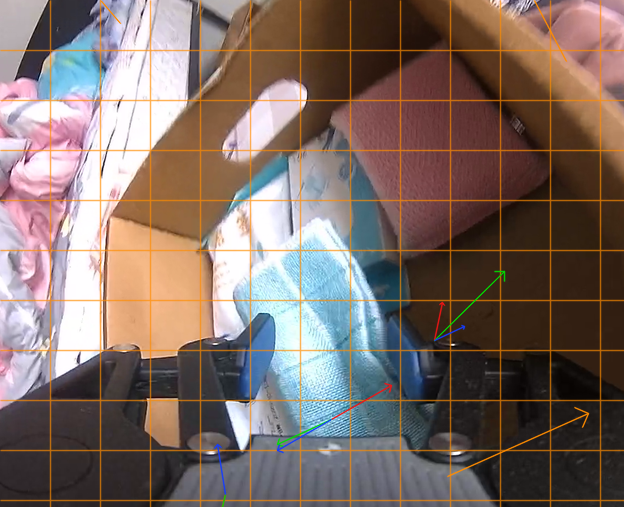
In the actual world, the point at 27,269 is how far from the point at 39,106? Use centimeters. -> 45.7
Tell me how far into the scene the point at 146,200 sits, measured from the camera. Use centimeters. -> 28.8
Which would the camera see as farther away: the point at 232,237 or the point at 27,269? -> point at 27,269
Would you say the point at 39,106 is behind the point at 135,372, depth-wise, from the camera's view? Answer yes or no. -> Yes
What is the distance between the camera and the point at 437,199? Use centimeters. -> 18.0
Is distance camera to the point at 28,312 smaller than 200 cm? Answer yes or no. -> Yes
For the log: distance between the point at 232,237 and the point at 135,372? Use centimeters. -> 20.5
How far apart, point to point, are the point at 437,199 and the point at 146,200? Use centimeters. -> 21.2
